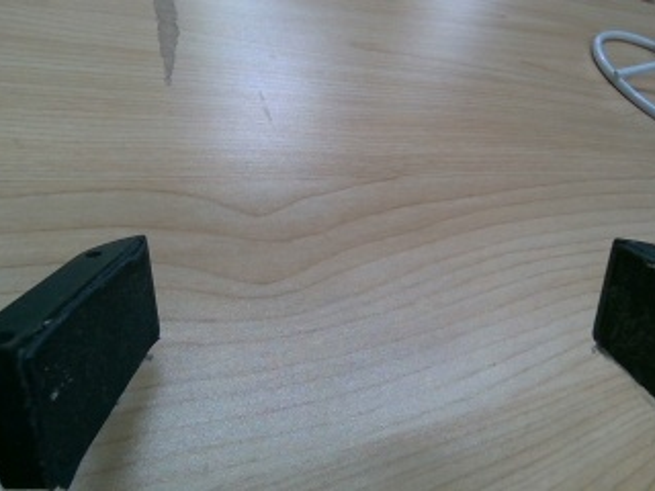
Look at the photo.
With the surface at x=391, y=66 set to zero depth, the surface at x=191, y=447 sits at -121 mm.
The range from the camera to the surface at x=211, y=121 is 160 mm.
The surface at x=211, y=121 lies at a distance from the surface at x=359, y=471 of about 123 mm.
